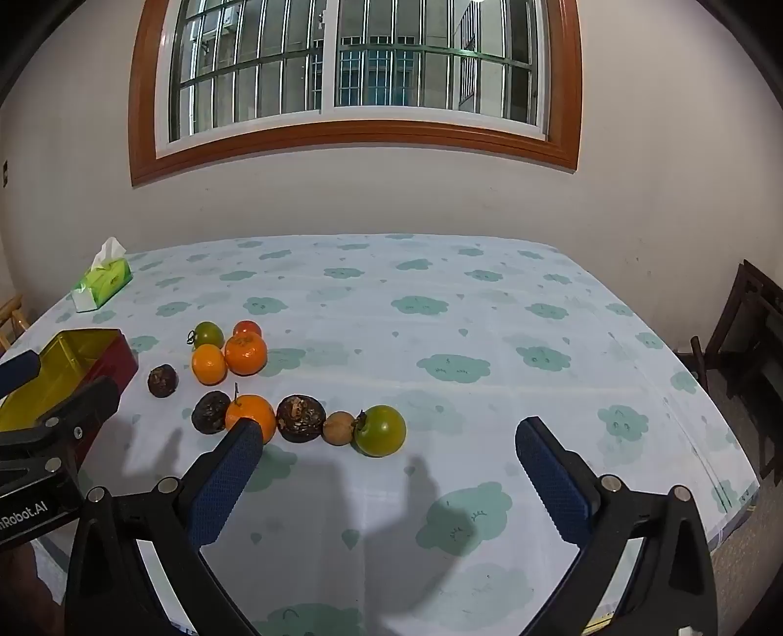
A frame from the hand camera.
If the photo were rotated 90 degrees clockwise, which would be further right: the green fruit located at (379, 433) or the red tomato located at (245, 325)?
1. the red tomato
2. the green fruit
1. the red tomato
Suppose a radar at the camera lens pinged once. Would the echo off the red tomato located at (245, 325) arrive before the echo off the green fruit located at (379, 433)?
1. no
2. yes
1. no
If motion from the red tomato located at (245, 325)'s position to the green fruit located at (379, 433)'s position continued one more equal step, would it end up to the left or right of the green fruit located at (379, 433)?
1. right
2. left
1. right
